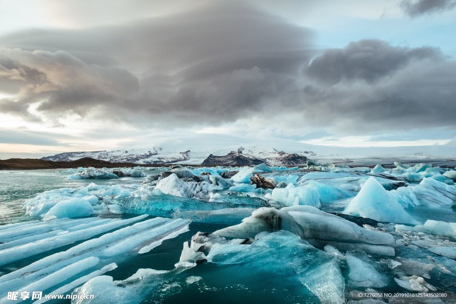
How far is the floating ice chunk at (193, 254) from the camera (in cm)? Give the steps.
Endpoints: (179, 257), (206, 257)
Real size ≈ 37.1 cm
Size in pixels = 206 - 179 = 27 px
Focal length ≈ 210 px
Distance = focal length * real size / size in pixels = 210 * 37.1 / 27 = 288.6 cm
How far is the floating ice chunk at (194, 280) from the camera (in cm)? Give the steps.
Endpoints: (185, 281), (201, 277)
Real size ≈ 19.0 cm
Size in pixels = sqrt((201 - 185)^2 + (281 - 277)^2) = 16 px
Distance = focal length * real size / size in pixels = 210 * 19.0 / 16 = 249.4 cm
